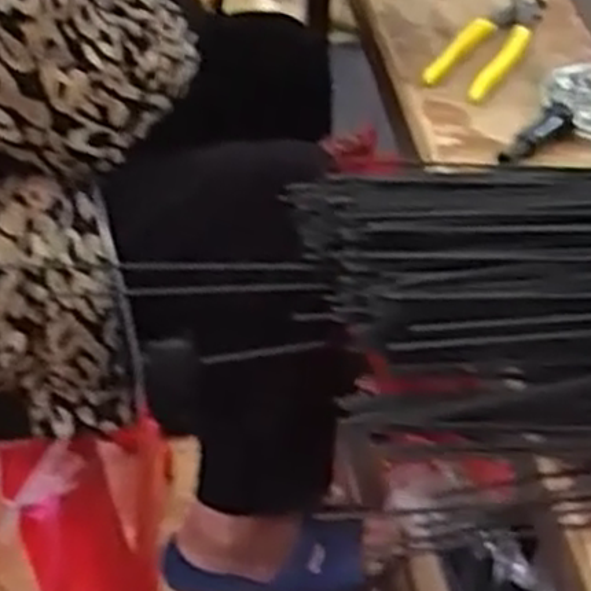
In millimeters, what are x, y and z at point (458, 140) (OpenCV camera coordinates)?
(111, -105, 669)

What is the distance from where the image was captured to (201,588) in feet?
3.412

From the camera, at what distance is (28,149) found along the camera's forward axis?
0.719 meters

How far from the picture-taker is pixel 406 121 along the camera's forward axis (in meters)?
0.689

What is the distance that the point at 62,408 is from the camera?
0.786 m

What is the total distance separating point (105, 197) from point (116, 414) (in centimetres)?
16.8

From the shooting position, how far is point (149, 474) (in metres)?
1.375

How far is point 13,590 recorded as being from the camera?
1.193 metres

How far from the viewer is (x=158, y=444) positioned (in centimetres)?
135.3

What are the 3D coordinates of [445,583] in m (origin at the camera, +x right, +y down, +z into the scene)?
(0.155, 0.295, 1.000)

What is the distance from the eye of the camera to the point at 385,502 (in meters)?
1.045

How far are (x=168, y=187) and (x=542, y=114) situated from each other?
0.295 meters

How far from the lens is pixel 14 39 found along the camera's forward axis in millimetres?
657

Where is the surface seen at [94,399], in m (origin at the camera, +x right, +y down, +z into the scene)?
(-0.150, 0.080, 0.789)
